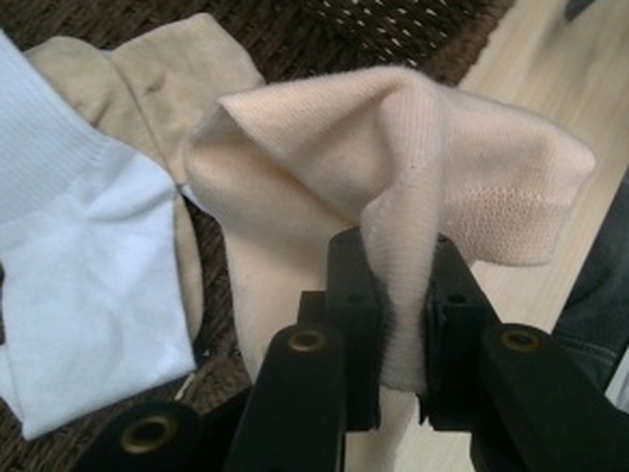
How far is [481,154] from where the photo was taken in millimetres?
93

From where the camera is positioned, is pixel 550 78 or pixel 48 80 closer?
pixel 48 80

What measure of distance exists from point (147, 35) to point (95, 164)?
2.79 inches

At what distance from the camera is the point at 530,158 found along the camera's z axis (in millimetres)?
93

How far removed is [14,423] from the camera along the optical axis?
0.756ft

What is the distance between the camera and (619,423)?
51 millimetres

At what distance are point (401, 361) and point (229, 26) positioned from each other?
0.25m

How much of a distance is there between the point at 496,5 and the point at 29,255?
23.7cm

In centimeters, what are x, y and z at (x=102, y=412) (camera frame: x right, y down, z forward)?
(-10.5, 8.8, 23.7)

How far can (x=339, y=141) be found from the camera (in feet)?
0.30

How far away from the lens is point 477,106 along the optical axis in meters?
0.09

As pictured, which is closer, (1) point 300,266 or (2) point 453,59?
(1) point 300,266

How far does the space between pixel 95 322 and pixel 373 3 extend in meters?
0.21

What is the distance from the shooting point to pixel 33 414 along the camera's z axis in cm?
22.0

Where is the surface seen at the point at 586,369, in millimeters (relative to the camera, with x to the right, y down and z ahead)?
(235, 115, 386)

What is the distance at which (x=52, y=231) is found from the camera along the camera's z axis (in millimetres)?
231

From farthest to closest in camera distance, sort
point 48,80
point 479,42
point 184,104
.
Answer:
point 184,104, point 48,80, point 479,42

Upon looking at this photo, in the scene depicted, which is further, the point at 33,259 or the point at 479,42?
the point at 33,259

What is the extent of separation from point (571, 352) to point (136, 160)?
38.2 cm

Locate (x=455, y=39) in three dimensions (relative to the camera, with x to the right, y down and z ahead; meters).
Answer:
(0.064, -0.089, 0.207)

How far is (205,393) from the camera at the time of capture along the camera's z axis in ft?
0.81

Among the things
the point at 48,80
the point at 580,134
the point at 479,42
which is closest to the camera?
the point at 479,42

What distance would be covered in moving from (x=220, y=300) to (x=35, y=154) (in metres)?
0.11
